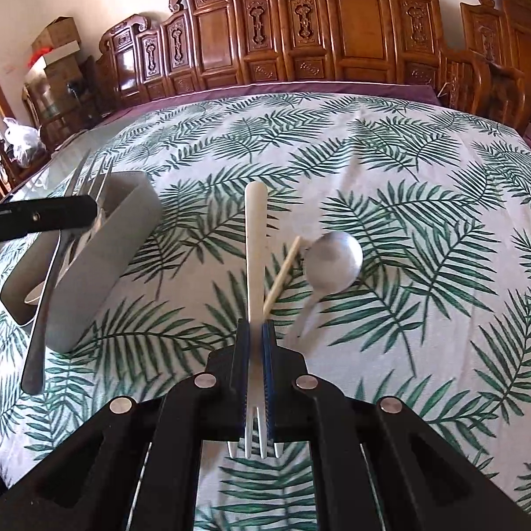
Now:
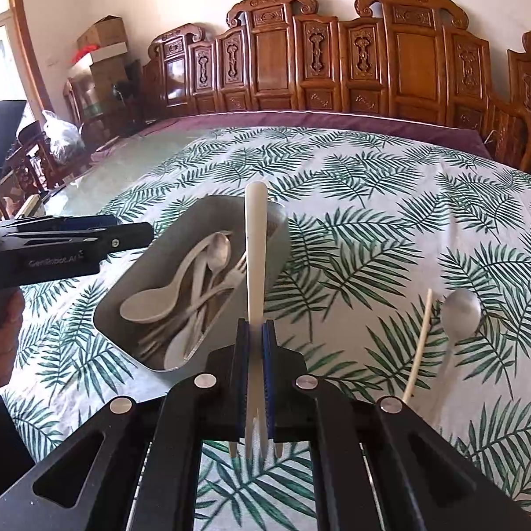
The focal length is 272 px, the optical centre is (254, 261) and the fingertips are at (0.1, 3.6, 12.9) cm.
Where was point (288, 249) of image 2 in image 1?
[159, 214]
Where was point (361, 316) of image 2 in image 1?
[209, 271]
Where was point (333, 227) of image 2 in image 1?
[211, 186]
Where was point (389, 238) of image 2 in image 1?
[266, 188]
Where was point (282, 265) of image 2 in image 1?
[150, 229]
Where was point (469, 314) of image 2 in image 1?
[336, 261]
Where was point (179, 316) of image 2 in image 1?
[52, 286]
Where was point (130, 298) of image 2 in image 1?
[40, 282]
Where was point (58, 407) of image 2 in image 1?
out of view
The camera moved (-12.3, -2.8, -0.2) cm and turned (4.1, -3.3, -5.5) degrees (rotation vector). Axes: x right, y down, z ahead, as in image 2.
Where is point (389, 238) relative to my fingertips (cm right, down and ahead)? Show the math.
Same point in image 1: (266, 188)
Lens distortion: too large to triangulate
Depth by eye ≈ 29.4 cm
Right of the camera ≈ 15.9 cm
Down from the camera ≈ -2.8 cm
From the fingertips = (right, down, depth) − fingertips = (15.9, -2.8, 29.4) − (0.1, 3.6, 12.9) = (15.8, -6.4, 16.5) cm
Between the fingers? no
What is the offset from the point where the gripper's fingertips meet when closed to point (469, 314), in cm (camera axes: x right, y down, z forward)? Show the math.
Same point in image 1: (336, 261)
Lens distortion: too large to triangulate
Depth by eye ≈ 18.8 cm
Right of the camera ≈ 19.7 cm
Down from the camera ≈ 4.8 cm
From the fingertips = (right, down, depth) − fingertips = (19.7, 4.8, 18.8) − (0.1, 3.6, 12.9) = (19.6, 1.2, 5.9) cm
Between the fingers? no
